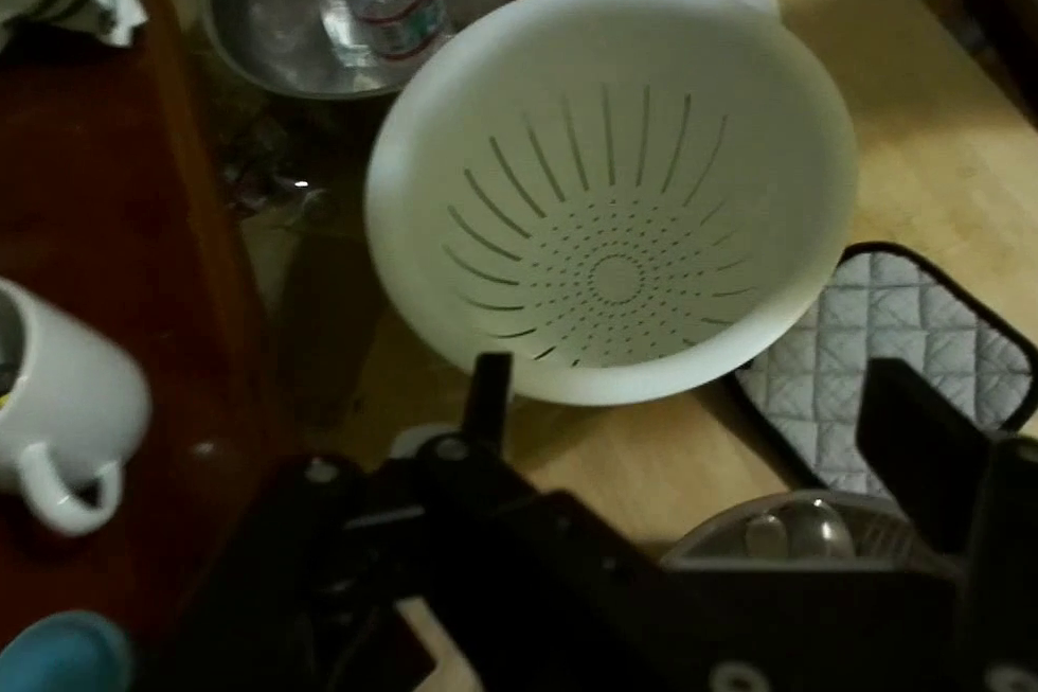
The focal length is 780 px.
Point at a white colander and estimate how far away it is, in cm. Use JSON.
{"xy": [611, 384], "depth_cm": 37.4}
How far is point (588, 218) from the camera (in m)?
0.573
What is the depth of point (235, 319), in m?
0.429
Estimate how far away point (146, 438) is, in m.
0.402
